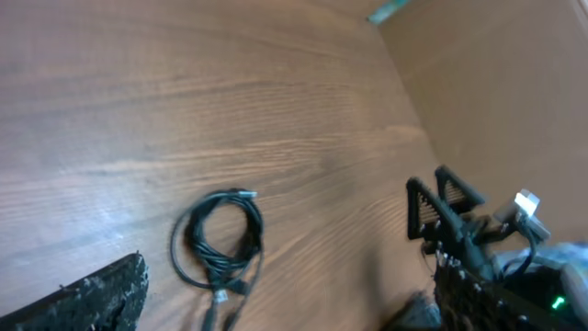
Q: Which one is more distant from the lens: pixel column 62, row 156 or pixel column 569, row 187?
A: pixel column 569, row 187
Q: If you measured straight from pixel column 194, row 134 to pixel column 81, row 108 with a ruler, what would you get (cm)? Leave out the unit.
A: 13.3
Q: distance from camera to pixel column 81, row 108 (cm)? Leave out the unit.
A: 33.7
